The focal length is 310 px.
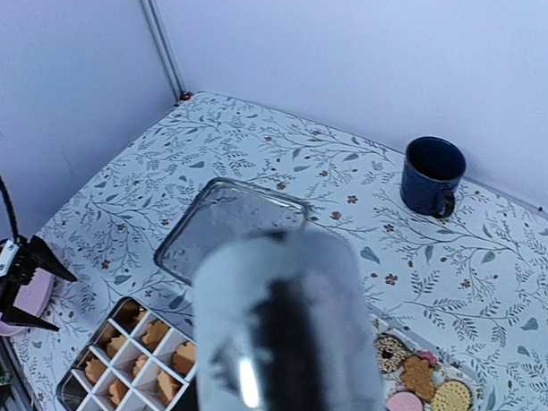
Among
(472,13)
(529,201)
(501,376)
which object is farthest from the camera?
(529,201)

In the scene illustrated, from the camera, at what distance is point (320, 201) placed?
0.47 metres

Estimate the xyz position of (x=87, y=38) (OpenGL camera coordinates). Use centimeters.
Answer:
(-40.6, 36.4, -50.9)

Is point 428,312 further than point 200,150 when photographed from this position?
No

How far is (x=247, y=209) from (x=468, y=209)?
0.35 metres

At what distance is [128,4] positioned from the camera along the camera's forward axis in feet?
1.80

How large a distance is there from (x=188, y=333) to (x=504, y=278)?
17.28 inches

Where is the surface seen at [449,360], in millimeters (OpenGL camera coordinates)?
(208, -184, -290)

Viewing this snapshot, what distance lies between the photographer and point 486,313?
312 millimetres

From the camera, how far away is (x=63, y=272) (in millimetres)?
340

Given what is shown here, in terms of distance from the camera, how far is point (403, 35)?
36.9 centimetres

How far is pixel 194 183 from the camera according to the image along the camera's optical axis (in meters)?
0.53

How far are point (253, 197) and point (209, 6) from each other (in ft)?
1.33

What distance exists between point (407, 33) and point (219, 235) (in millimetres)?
410

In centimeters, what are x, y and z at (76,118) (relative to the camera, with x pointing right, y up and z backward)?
(-44.8, 19.6, -57.3)

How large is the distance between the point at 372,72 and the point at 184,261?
16.46 inches

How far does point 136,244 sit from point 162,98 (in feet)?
1.53

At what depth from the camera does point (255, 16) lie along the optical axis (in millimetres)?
488

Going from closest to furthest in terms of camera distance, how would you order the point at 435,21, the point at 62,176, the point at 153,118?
the point at 435,21 < the point at 62,176 < the point at 153,118

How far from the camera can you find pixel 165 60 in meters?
0.70

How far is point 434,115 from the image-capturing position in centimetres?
43.2

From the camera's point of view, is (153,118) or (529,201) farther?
(153,118)

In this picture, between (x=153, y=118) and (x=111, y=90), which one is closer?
(x=111, y=90)
